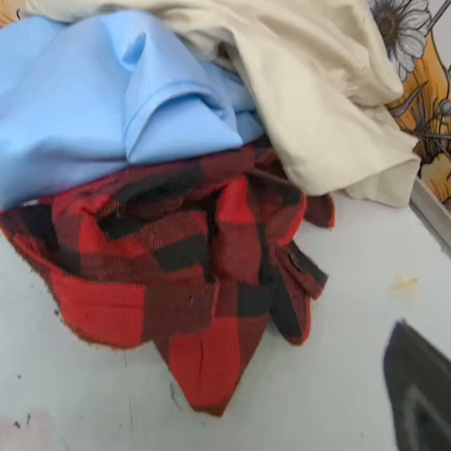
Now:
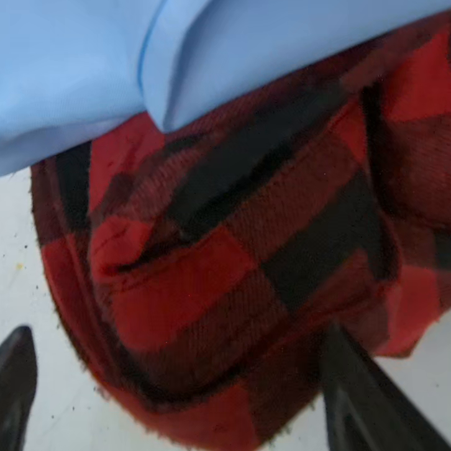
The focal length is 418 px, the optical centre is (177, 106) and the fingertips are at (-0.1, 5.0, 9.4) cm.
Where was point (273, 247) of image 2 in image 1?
[158, 246]
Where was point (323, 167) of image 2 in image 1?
[185, 224]
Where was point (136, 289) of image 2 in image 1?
[93, 225]
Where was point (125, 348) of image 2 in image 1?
[80, 256]
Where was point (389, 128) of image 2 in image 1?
[217, 224]
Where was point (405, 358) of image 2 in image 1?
[218, 415]
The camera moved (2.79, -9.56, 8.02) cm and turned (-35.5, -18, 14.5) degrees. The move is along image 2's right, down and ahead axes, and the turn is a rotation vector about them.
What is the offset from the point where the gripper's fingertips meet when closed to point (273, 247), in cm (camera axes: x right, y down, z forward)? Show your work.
Same point in image 1: (158, 246)
Lens distortion: small
With the camera's turn undone = (158, 246) rotated by (35.5, 18, -14.5) degrees = (298, -39)
Disparity in y = -39 - 247 = -286 px
Pixels from centre = -39 - 106 = -145 px
Depth = (focal length * move down - pixels from centre * move ahead) / disparity = (418 * (-9.56) - (-145) * 8.02) / (-286) = (-3996.08 - (-1162.9)) / (-286) = -2833.18 / (-286) = 9.9 cm
Right of the camera: about 2.3 cm
Down from the camera: about 3.1 cm
From the fingertips = (right, down, depth) - fingertips = (2.3, 3.1, 9.9) - (-0.1, 5.0, 9.4) = (2.4, -1.9, 0.5) cm
Between the fingers? maybe
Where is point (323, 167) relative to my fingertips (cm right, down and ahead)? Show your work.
Same point in image 1: (185, 224)
Lens distortion: small
With the camera's turn undone = (185, 224) rotated by (35.5, 18, -14.5) degrees = (324, -70)
Disparity in y = -70 - 167 = -237 px
Pixels from centre = -70 - 106 = -176 px
Depth = (focal length * move down - pixels from centre * move ahead) / disparity = (418 * (-9.56) - (-176) * 8.02) / (-237) = (-3996.08 - (-1411.52)) / (-237) = -2584.56 / (-237) = 10.9 cm
Right of the camera = (x - centre x) * depth / focal length = (323 - 177) * 10.9 / 418 = 3.8 cm
Down from the camera = (y - centre y) * depth / focal length = (167 - 106) * 10.9 / 418 = 1.6 cm
From the fingertips = (right, down, depth) - fingertips = (3.8, 1.6, 10.9) - (-0.1, 5.0, 9.4) = (3.9, -3.4, 1.5) cm
Between the fingers? no
